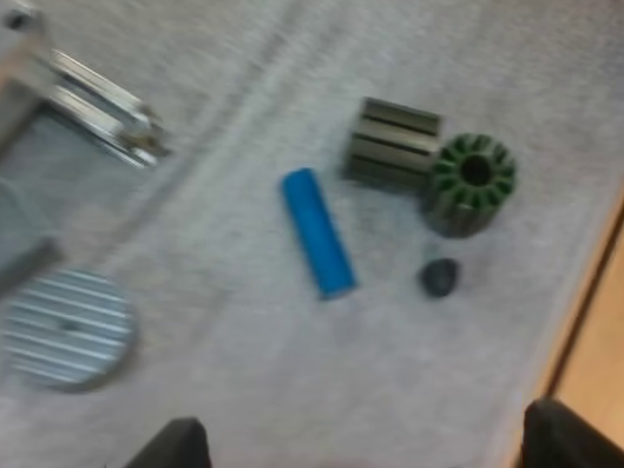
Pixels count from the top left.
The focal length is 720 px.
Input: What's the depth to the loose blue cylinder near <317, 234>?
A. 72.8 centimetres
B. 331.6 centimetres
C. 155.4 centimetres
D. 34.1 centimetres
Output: D
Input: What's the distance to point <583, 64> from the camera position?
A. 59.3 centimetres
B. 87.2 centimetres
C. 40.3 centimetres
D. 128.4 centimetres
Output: C
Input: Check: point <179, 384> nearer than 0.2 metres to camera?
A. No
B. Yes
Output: A
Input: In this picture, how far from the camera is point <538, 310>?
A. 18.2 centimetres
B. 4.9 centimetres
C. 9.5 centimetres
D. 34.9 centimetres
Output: D
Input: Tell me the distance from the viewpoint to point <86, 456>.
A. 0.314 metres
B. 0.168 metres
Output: A
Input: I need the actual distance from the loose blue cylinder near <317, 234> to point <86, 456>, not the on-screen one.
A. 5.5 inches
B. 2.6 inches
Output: A
